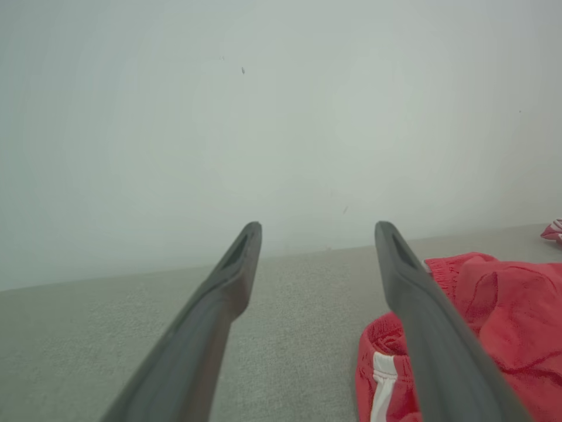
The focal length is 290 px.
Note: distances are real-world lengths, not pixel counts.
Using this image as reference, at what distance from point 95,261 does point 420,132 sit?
63.8 centimetres

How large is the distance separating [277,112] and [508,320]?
1.376ft

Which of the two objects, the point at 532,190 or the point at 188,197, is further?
the point at 532,190

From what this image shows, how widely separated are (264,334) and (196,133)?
0.335 meters

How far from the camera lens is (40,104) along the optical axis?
1.386 feet

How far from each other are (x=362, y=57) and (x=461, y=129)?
10.05 inches

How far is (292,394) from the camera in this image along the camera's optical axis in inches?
8.13

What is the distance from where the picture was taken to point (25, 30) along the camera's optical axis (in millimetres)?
391

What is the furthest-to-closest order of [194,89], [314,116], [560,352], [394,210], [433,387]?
[394,210] > [314,116] > [194,89] > [560,352] > [433,387]

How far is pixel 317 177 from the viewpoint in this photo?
52.4 cm

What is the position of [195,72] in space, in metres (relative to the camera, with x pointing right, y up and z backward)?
(-0.125, 0.205, -0.439)

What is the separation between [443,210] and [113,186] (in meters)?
0.643

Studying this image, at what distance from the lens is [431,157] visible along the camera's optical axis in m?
0.547

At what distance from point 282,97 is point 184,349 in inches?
18.05

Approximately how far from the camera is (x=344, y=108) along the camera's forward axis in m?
0.488

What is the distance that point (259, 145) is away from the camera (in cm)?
48.8

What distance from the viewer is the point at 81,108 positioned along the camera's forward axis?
0.432 meters

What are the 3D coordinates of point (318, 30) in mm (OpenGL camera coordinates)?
(59, 282, -442)

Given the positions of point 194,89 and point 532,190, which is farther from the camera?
point 532,190

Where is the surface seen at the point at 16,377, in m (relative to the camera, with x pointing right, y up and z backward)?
(-0.218, -0.136, -0.236)

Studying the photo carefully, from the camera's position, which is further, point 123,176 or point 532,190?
point 532,190

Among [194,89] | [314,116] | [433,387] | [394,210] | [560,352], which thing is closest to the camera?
[433,387]

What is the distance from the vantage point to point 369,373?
0.652 ft
